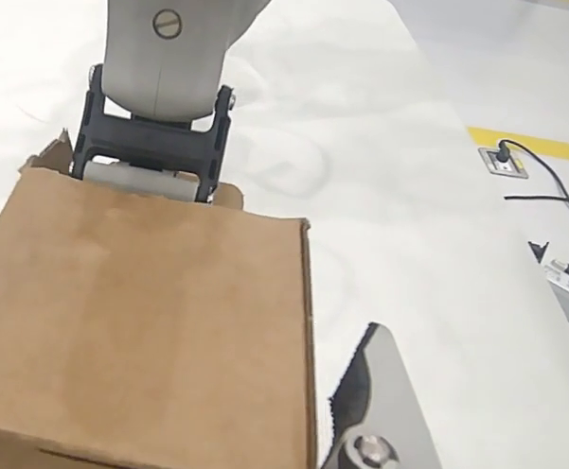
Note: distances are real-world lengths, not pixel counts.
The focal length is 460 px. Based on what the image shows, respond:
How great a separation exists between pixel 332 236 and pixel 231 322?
16.6 cm

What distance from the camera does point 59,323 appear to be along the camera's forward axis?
8.9cm

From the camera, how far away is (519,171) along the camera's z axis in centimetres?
163.8

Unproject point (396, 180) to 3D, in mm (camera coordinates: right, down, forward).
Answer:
(67, -33, 327)

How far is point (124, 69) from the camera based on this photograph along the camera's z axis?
14.4 cm

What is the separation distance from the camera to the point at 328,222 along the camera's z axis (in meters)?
0.277

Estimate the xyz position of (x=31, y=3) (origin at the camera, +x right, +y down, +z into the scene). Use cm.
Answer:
(-21.7, -21.1, 38.3)

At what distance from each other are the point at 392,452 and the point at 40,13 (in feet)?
1.411

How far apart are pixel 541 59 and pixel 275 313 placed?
8.474ft

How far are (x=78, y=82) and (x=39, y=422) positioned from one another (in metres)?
0.293

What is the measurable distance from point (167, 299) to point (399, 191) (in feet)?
0.772

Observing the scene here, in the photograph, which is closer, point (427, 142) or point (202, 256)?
point (202, 256)

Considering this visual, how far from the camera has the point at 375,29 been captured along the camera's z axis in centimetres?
50.9

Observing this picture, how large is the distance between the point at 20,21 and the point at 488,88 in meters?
1.932

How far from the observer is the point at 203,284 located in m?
0.112

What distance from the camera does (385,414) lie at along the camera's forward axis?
0.331 feet

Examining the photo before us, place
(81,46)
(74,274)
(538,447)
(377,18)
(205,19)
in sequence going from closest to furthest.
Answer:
1. (74,274)
2. (205,19)
3. (538,447)
4. (81,46)
5. (377,18)

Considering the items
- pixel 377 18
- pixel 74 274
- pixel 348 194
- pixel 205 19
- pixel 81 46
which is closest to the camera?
pixel 74 274

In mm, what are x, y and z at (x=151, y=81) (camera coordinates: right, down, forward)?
(-41, -49, 147)

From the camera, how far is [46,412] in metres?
0.076

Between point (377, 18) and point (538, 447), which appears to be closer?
point (538, 447)

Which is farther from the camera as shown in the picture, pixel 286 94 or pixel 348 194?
pixel 286 94

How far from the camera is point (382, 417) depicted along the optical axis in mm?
100
